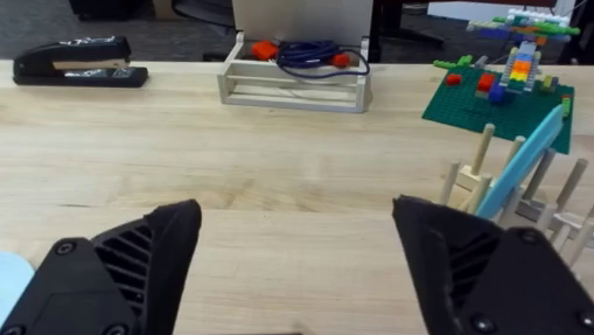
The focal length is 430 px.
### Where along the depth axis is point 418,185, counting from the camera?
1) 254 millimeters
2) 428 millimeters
2

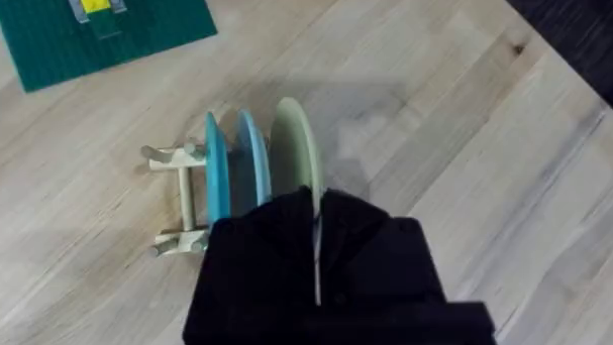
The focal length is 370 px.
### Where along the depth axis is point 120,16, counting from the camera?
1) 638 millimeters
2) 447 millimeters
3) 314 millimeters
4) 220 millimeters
3

